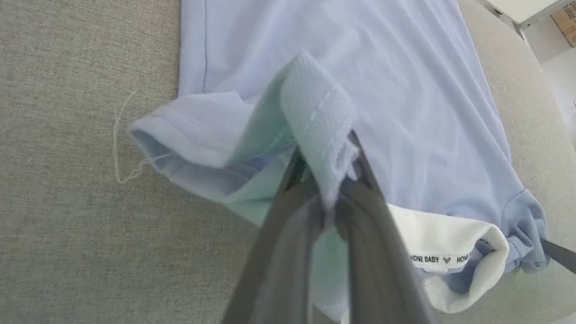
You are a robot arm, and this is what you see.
Estimate the camera's range to point (245, 80).
Answer: ~0.225 meters.
Looking at this photo, is point (437, 88) farther from the camera than point (101, 211)?
Answer: Yep.
Quick one: point (451, 144) nearer the lens than point (211, 223)?
Answer: Nope.
Say how much deeper point (408, 83) sits than point (15, 28).
Answer: ~0.147 meters.
